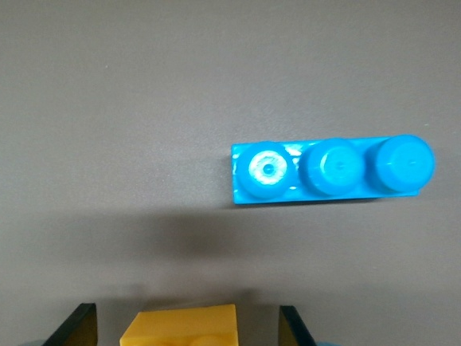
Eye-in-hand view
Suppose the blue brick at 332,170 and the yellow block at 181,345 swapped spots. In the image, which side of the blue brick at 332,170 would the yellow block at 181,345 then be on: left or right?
right
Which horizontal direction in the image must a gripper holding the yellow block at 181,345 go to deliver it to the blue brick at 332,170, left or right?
right
